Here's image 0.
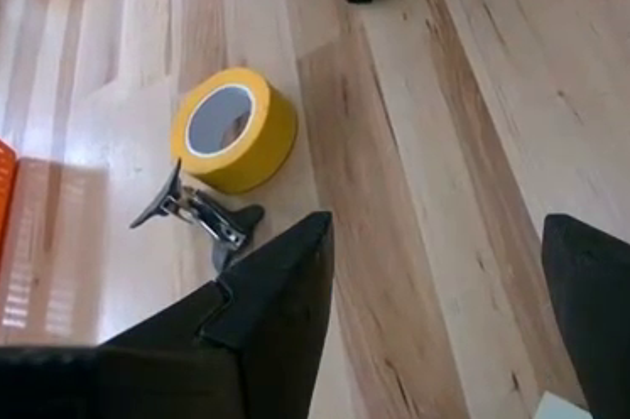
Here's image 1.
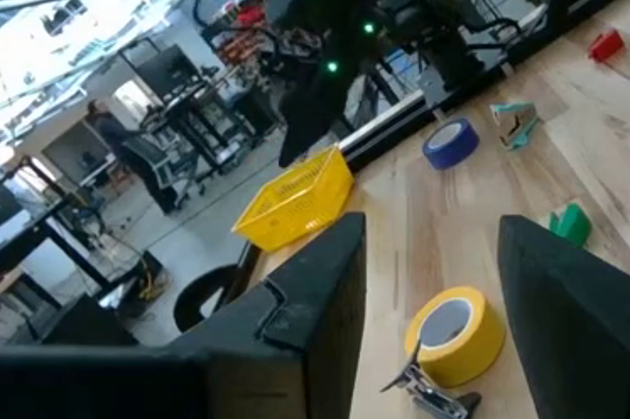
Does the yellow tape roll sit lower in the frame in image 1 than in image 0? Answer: yes
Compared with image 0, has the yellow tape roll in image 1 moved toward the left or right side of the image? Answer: right
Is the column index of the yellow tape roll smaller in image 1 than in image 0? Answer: no
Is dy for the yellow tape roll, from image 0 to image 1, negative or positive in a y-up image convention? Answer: negative
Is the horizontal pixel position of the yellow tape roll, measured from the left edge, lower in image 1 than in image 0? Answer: no
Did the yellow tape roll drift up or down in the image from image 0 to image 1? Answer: down
